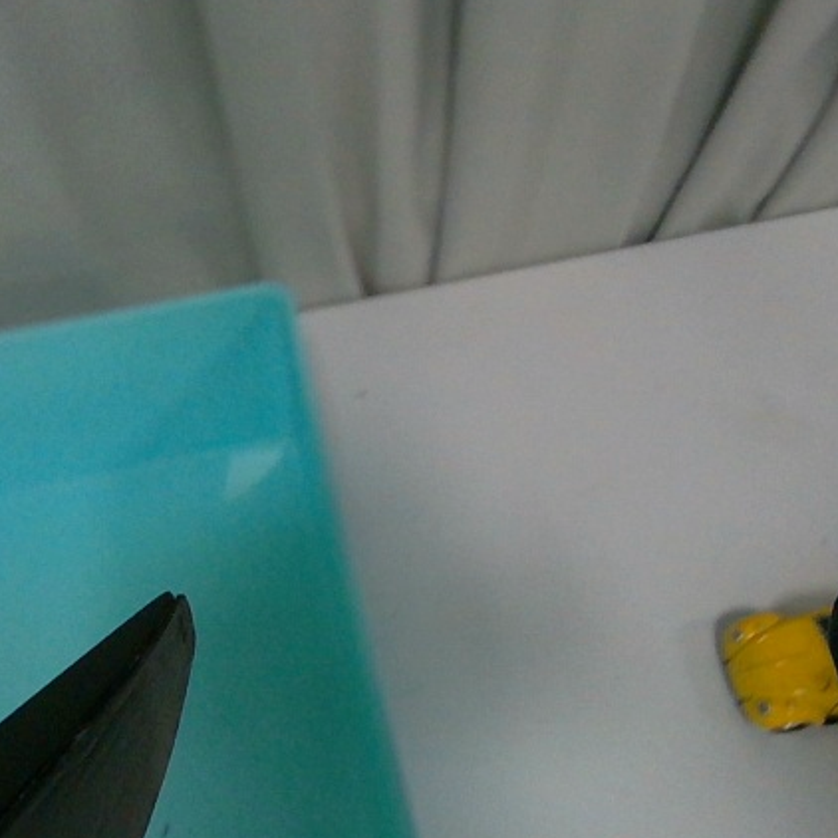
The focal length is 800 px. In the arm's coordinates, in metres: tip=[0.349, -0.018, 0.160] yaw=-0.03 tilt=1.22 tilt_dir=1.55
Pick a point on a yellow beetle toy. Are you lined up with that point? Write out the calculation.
Yellow beetle toy: pixel (787, 666)
Spot straight below the gripper: below the picture
Offset right in the picture: about 0.141 m
Offset up in the picture: about 0.089 m
Picture right, in the arm's axes = (cos(yaw), sin(yaw)) = (cos(-0.03), sin(-0.03)) = (1.000, -0.030)
Picture up, in the arm's axes = (-sin(yaw), cos(yaw)) = (0.030, 1.000)
Move = offset right * picture right + offset up * picture up = 0.141 * (1.000, -0.030) + 0.089 * (0.030, 1.000) = (0.144, 0.085) m
Goal = tip + move = (0.349, -0.018) + (0.144, 0.085) = (0.493, 0.067) m
Distance to move = sqrt(0.144^2 + 0.085^2) = 0.167 m
Lined up (within 0.02 m)? 0.167 >= 0.02, so no
